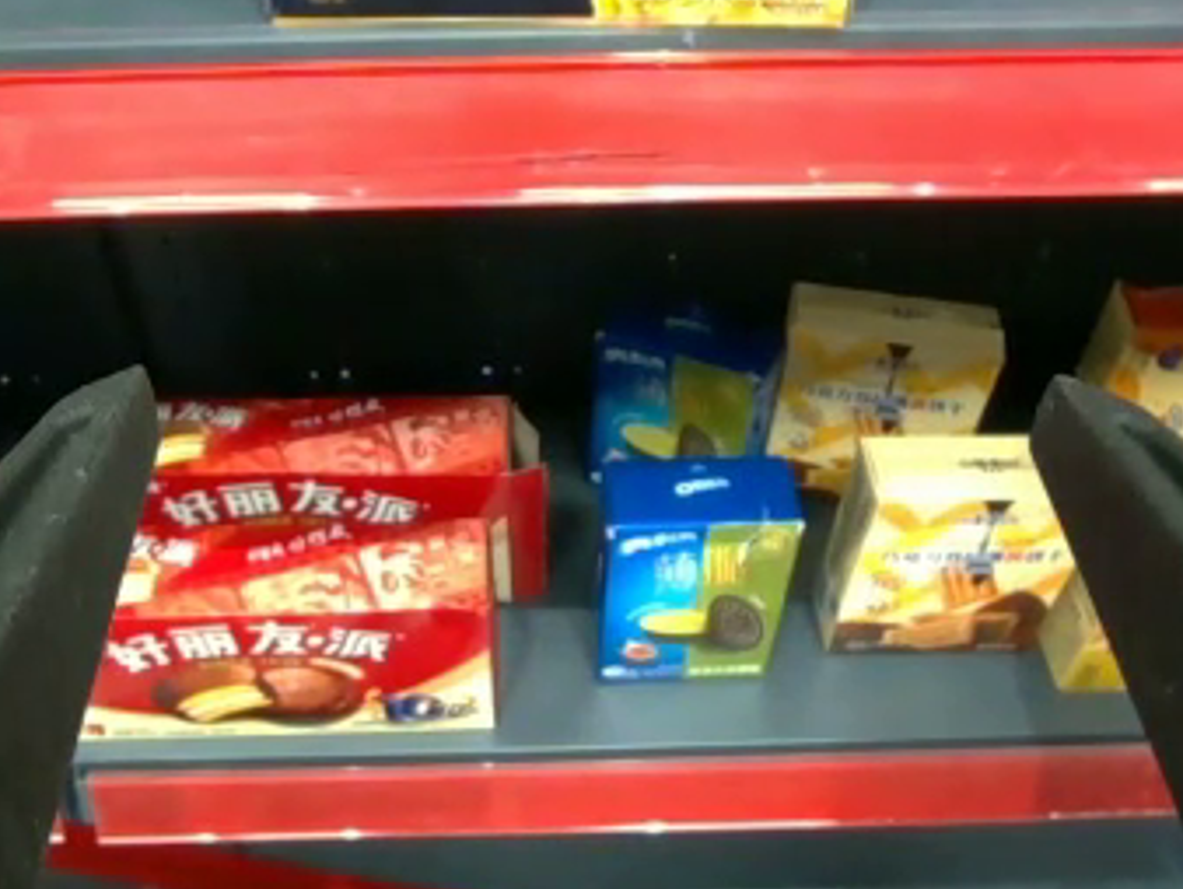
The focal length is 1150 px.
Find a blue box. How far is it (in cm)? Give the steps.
Location: (705, 512)
Endpoints: (607, 570), (792, 570)
Size in pixels = 792 - 607 = 185 px
Actual size ≈ 9.7 cm
Distance = focal length * actual size / size in pixels = 1150 * 9.7 / 185 = 60.3 cm
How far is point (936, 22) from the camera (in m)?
0.33
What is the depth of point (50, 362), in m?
0.76
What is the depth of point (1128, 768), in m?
0.66
